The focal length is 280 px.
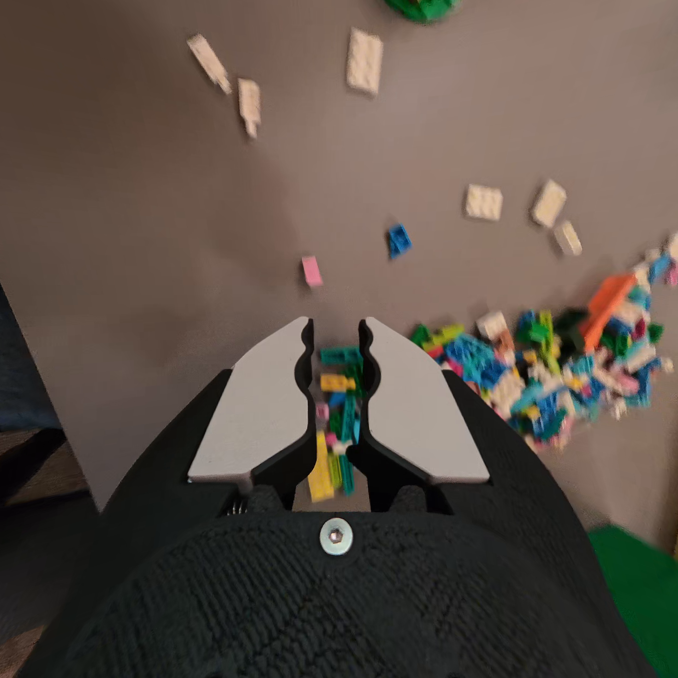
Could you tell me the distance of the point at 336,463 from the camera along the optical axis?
19.6 cm

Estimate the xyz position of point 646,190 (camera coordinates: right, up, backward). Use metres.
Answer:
(0.238, 0.115, -0.220)

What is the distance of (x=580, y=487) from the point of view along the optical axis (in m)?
0.27

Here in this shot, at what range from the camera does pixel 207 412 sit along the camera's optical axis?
0.08 meters

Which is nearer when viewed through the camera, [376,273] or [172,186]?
[172,186]

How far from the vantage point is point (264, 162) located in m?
0.15

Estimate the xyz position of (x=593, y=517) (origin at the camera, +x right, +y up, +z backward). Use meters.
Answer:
(0.251, -0.176, -0.280)

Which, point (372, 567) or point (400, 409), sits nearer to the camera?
point (372, 567)

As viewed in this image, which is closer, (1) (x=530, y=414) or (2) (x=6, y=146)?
(2) (x=6, y=146)

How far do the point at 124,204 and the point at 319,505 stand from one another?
0.22 metres

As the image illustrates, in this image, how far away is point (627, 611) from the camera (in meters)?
0.21

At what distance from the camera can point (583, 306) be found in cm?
22.7

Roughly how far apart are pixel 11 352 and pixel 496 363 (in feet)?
1.25

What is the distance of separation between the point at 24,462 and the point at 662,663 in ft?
1.88

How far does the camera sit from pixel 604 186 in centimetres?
21.0

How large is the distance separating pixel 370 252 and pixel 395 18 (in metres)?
0.12

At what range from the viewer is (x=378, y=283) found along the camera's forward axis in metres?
0.18

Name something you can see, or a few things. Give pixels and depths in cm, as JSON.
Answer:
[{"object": "pink brick", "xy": [311, 271], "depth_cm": 16.7}, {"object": "green box", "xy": [638, 572], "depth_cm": 23.7}]
